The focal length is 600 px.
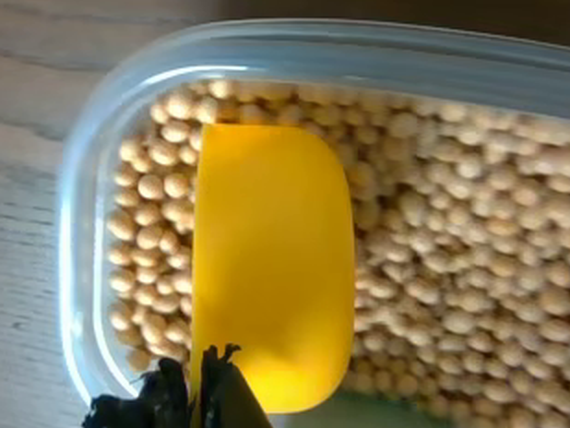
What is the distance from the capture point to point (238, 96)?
140 mm

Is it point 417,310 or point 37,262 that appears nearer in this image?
point 417,310

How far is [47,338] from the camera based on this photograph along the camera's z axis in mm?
240

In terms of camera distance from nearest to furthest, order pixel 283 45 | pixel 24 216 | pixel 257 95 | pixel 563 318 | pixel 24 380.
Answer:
pixel 283 45 → pixel 257 95 → pixel 563 318 → pixel 24 216 → pixel 24 380

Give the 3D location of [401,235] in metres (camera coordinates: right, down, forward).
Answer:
(0.028, 0.005, 0.160)

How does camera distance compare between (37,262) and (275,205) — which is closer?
(275,205)

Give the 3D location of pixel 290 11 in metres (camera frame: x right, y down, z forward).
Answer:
(0.001, -0.061, 0.182)

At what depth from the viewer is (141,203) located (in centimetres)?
14.8

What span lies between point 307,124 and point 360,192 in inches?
0.86

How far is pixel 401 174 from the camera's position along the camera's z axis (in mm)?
153

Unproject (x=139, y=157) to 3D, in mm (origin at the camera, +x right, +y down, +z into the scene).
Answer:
(-35, -14, 142)

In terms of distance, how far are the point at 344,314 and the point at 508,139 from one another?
2.25 inches

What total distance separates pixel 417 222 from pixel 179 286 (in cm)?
6.2

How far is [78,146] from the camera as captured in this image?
5.04 inches

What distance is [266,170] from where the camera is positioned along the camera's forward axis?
0.122m

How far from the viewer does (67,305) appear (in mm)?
146

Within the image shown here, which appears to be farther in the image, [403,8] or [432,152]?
[403,8]

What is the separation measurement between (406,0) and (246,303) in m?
0.109

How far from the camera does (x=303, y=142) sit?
0.420 ft

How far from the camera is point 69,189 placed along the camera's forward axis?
0.133 m

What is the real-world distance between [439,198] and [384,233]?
16 millimetres

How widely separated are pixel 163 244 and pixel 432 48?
78 mm

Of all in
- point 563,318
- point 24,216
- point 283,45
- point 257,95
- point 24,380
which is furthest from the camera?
point 24,380
